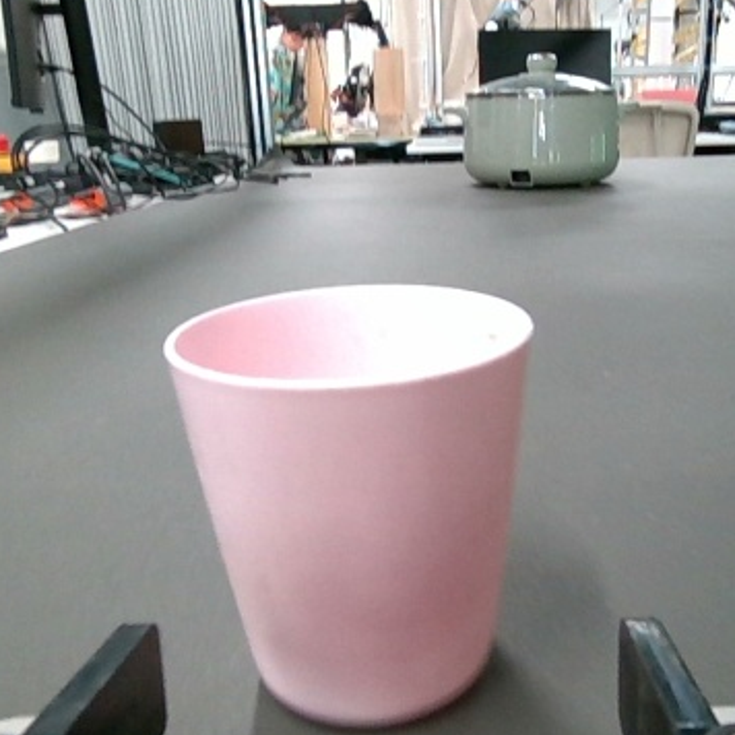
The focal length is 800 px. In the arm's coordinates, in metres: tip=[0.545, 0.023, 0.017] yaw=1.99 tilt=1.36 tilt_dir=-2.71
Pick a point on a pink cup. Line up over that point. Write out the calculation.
Pink cup: at (352, 492)
Spot straight below the gripper: (395, 676)
Offset right in the picture ≈ -0.005 m
Offset up in the picture ≈ -0.006 m (measured parallel to the ground, though from here the point appears above the landing spot)
Picture right, in the arm's axes = (cos(yaw), sin(yaw)) = (cos(1.99), sin(1.99)) = (-0.407, 0.913)
Picture up, in the arm's axes = (-sin(yaw), cos(yaw)) = (-0.913, -0.407)
Move = offset right × picture right + offset up × picture up = -0.005 × (-0.407, 0.913) + (-0.006) × (-0.913, -0.407) = (0.008, -0.002) m
Goal = tip + move = (0.545, 0.023) + (0.008, -0.002) = (0.553, 0.021) m
Distance to move = √(0.008² + (-0.002)²) = 0.008 m
Lined up before the move (within 0.02 m)? 0.008 < 0.02, so yes
